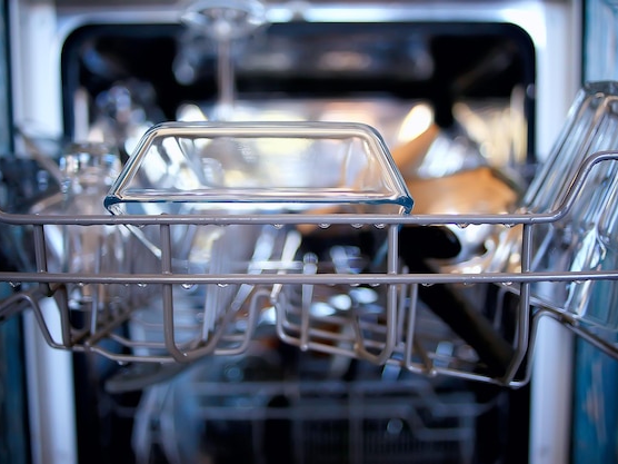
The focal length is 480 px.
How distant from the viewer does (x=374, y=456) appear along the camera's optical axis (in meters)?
0.74

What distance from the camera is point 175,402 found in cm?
79

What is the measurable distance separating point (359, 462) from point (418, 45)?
65cm

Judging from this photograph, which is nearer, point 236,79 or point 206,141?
point 206,141

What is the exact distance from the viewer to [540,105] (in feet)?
1.89

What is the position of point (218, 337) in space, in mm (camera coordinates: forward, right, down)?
(350, -65, 76)

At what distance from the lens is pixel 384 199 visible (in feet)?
0.92

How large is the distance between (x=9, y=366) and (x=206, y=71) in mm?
585

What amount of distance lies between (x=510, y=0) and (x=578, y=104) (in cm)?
26

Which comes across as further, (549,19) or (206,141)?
(549,19)

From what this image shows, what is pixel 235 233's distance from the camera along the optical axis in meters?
0.58

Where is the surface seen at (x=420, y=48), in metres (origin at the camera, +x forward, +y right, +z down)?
(0.77, 0.18, -0.30)

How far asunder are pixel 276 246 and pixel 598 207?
0.41 metres

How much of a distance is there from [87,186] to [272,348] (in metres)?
0.52

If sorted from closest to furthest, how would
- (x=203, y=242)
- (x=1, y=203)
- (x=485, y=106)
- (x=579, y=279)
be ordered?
(x=579, y=279), (x=1, y=203), (x=203, y=242), (x=485, y=106)

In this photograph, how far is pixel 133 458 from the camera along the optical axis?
71 cm

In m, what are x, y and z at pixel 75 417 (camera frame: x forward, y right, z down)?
(0.61, -0.29, 0.23)

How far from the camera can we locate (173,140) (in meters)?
0.33

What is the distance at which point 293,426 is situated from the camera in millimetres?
775

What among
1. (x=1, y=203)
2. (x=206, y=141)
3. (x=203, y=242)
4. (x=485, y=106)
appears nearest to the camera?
(x=206, y=141)

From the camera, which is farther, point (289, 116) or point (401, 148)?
point (289, 116)

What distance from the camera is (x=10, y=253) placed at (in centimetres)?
47

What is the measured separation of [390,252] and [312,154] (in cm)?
30
